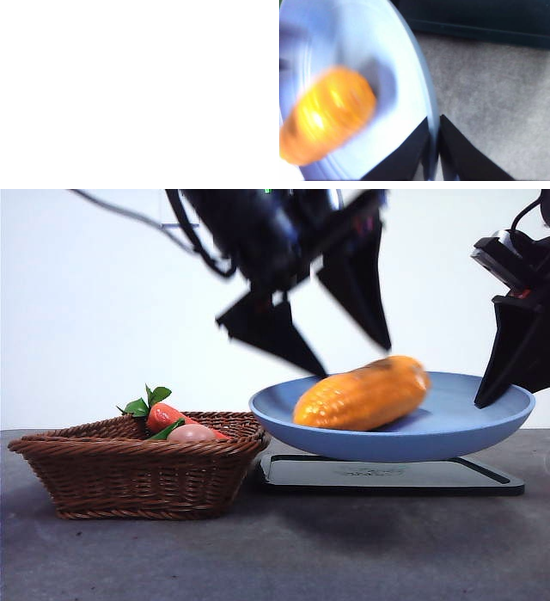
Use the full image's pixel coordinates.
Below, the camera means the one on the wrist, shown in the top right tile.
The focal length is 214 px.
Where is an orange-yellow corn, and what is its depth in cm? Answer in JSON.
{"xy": [326, 115], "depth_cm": 14.4}
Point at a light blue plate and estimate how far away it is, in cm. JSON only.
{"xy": [350, 27], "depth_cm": 15.7}
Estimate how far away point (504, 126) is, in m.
0.19
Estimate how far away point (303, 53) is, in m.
0.20
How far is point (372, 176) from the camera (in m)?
0.07
